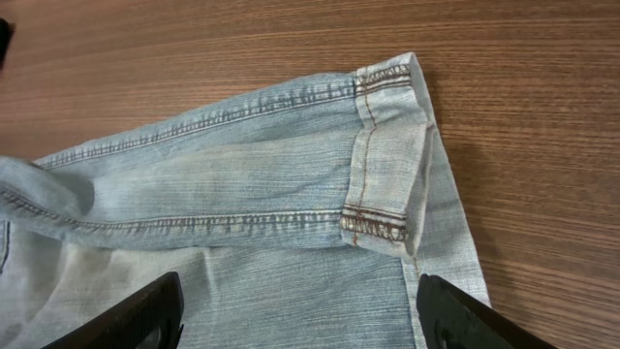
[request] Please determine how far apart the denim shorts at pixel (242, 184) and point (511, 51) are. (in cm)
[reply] 17.0 cm
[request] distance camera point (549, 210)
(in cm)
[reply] 14.6 cm
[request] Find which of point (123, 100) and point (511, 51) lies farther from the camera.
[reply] point (123, 100)
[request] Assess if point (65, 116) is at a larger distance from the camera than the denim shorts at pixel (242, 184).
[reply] yes
